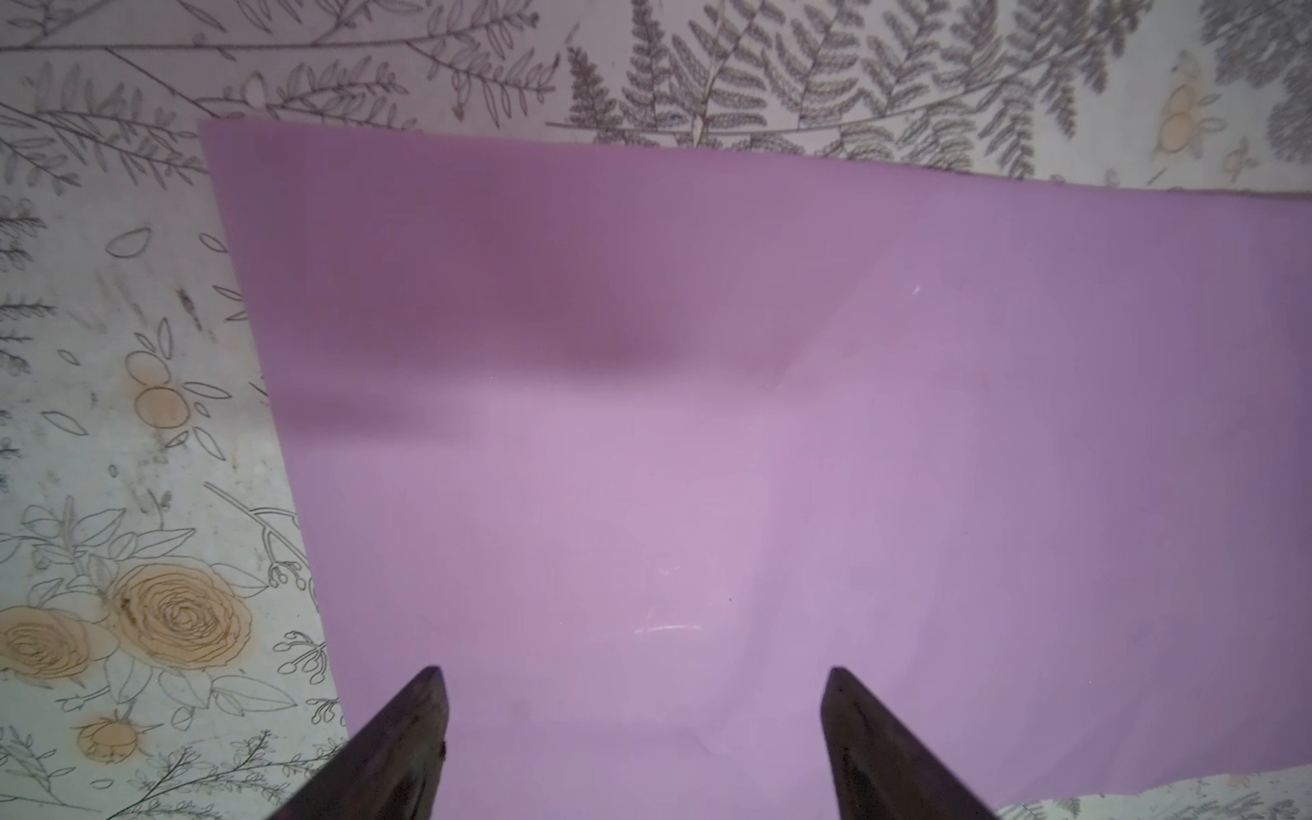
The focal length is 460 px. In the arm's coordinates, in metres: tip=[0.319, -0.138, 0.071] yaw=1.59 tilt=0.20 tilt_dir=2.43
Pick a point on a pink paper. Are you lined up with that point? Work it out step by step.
Pink paper: pixel (713, 425)
Spot straight below the gripper: (606, 531)
Gap right in the picture ≈ 0.035 m
Gap up in the picture ≈ 0.033 m
Picture right, in the arm's axes = (cos(yaw), sin(yaw)) = (cos(1.59), sin(1.59)) = (-0.019, 1.000)
Picture up, in the arm's axes = (-sin(yaw), cos(yaw)) = (-1.000, -0.019)
Move = gap right × picture right + gap up × picture up = 0.035 × (-0.019, 1.000) + 0.033 × (-1.000, -0.019) = (-0.034, 0.034) m
Target = tip + move = (0.319, -0.138) + (-0.034, 0.034) = (0.285, -0.104) m
Length of the move = √((-0.034)² + 0.034²) = 0.048 m
Lined up (within 0.02 m)? 0.048 ≥ 0.02, so no
